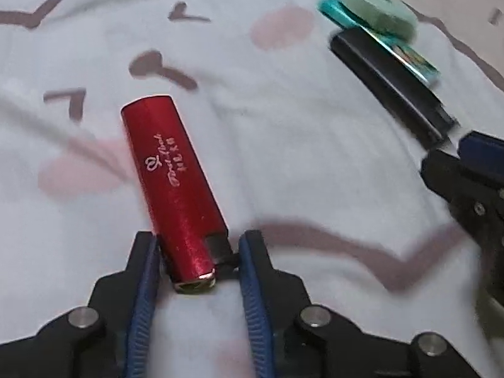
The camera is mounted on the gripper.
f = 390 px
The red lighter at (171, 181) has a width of 0.022 m.
